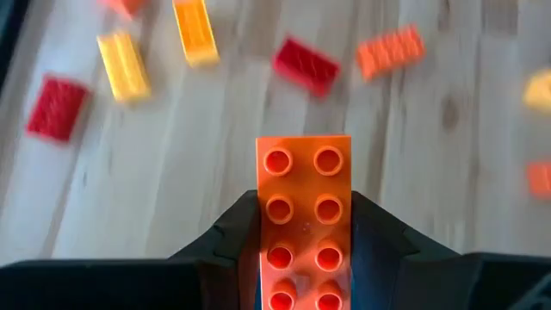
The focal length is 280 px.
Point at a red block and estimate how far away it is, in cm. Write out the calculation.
Pixel: (301, 64)
Edge pixels: (280, 51), (332, 83)
Apparent size = √((332 - 280)² + (83 - 51)²) = 61 px
Physical size ≈ 6.2 cm
Depth = focal length · physical size / apparent size = 280 · 6.2 / 61 = 28.5 cm
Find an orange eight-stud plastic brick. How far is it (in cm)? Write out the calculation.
Pixel: (394, 50)
Edge pixels: (359, 64), (421, 38)
Apparent size = √((421 - 359)² + (64 - 38)²) = 67 px
Physical size ≈ 6.7 cm
Depth = focal length · physical size / apparent size = 280 · 6.7 / 67 = 28.0 cm
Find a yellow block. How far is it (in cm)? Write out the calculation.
Pixel: (123, 63)
Edge pixels: (114, 33), (134, 98)
Apparent size = √((134 - 114)² + (98 - 33)²) = 68 px
Physical size ≈ 6.9 cm
Depth = focal length · physical size / apparent size = 280 · 6.9 / 68 = 28.4 cm
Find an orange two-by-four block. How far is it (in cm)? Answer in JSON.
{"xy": [303, 163], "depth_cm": 9.1}
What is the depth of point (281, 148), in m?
0.090
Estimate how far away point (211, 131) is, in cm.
28.6
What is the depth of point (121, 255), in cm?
26.8
